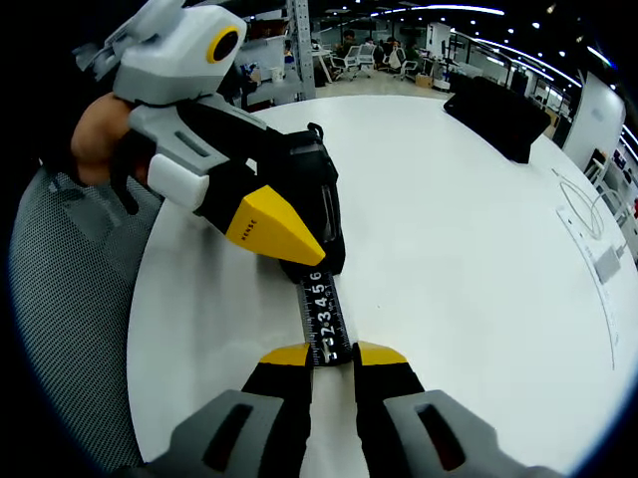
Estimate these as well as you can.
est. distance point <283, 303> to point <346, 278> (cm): 4.9
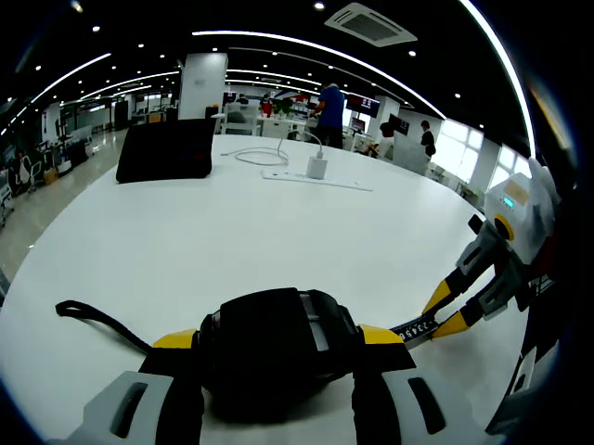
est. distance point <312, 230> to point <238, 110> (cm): 294.3
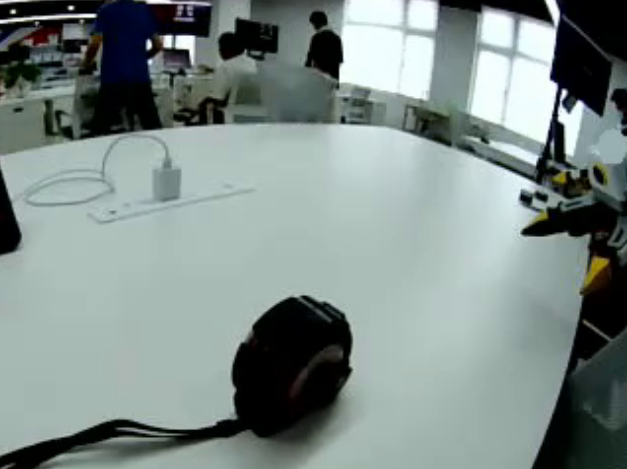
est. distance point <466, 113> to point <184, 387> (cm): 585.2
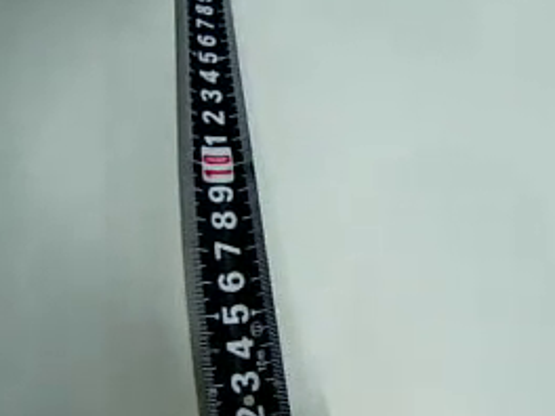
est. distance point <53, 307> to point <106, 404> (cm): 3.9
